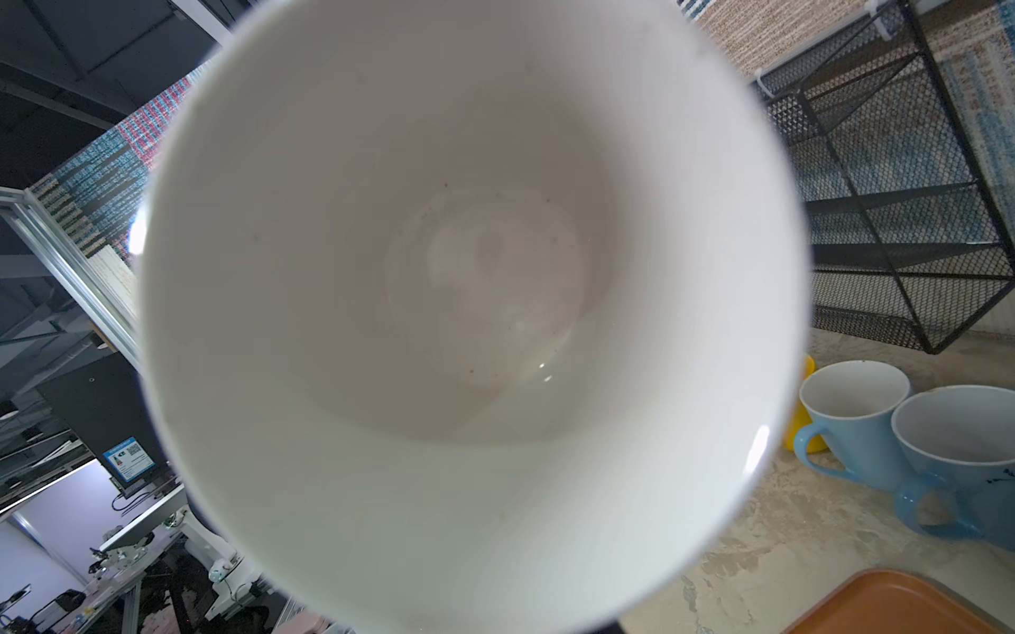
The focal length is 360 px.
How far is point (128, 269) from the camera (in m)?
0.635
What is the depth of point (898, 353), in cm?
47.7
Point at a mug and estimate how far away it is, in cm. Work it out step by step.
Location: (851, 394)
Endpoints: (851, 480), (863, 360)
Span in the image = √((863 − 851)² + (480 − 360)²) = 121 px
Real span ≈ 11.8 cm
Distance = focal length × real span ÷ span in the image = 360 × 11.8 ÷ 121 = 35.1 cm
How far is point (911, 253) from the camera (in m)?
0.440
